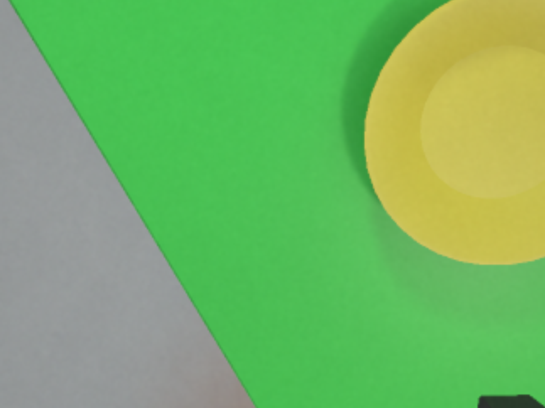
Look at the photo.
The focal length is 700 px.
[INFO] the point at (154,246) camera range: 42.5 in
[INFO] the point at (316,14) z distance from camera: 14.2 in
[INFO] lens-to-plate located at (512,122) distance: 14.9 in
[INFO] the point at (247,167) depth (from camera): 15.1 in
